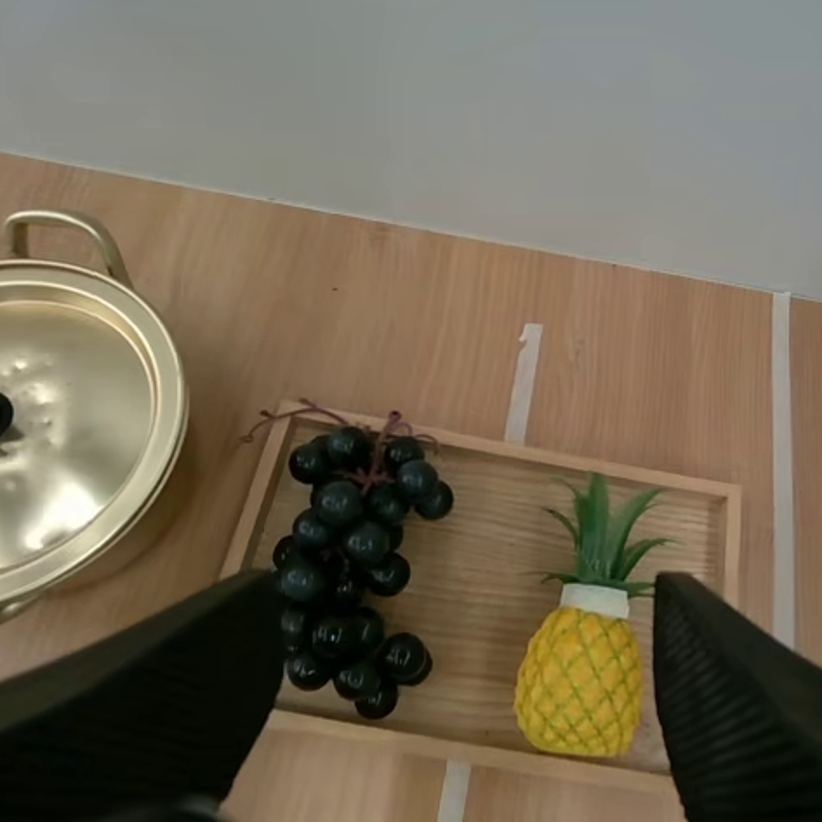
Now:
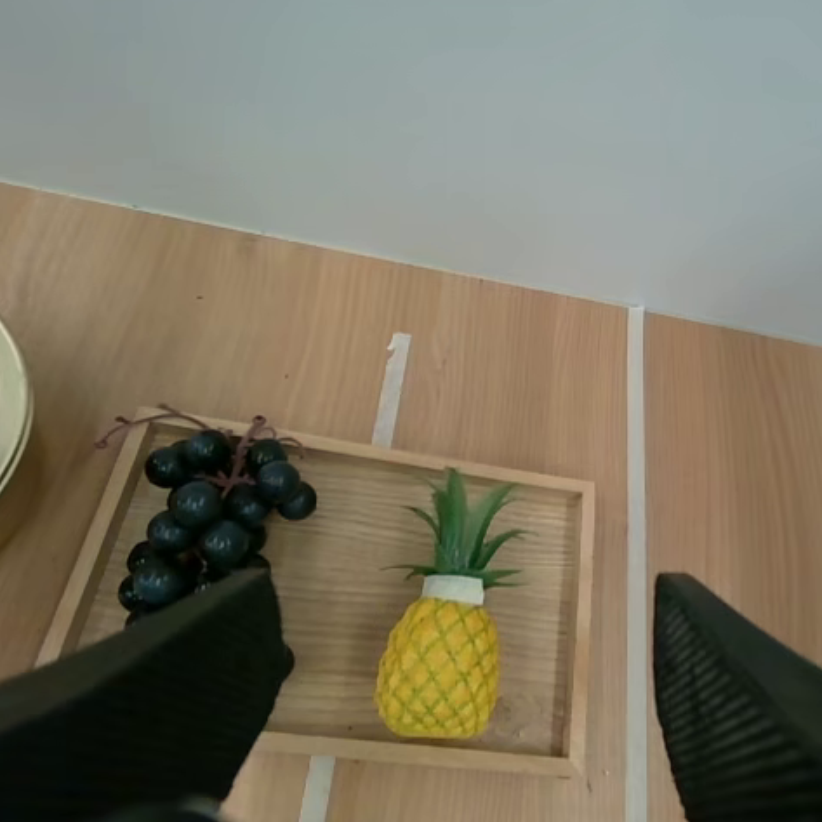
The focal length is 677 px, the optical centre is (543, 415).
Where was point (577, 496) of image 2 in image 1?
[721, 500]
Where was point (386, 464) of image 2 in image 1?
[521, 462]
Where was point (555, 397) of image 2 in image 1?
[694, 391]
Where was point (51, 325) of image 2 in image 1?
[200, 319]
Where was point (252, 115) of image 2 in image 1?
[389, 102]
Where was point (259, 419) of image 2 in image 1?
[395, 415]
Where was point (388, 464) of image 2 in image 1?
[522, 462]
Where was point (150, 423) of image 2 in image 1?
[292, 417]
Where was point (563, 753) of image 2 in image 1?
hidden
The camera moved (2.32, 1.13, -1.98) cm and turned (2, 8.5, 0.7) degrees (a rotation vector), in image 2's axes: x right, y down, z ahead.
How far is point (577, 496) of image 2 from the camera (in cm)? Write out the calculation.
Same point in image 1: (721, 500)
Lens distortion: small
With the camera's turn undone = (721, 500) rotated by (-2, -8.5, -0.7) degrees = (619, 520)
Disparity in x = 619 - 577 = 42 px
Pixels from centre = 619 - 543 = 76 px
Depth = (focal length * move right - pixels from centre * move ahead) / disparity = (677 * 2.32 - 76 * (-1.98)) / 42 = (1570.64 - (-150.48)) / 42 = 1721.12 / 42 = 41.0 cm
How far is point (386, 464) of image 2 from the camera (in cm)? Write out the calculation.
Same point in image 1: (521, 462)
Lens distortion: small
With the camera's turn undone = (521, 462) rotated by (-2, -8.5, -0.7) degrees = (420, 488)
Disparity in x = 420 - 386 = 34 px
Pixels from centre = 420 - 543 = -123 px
Depth = (focal length * move right - pixels from centre * move ahead) / disparity = (677 * 2.32 - (-123) * (-1.98)) / 34 = (1570.64 - 243.54) / 34 = 1327.1 / 34 = 39.0 cm
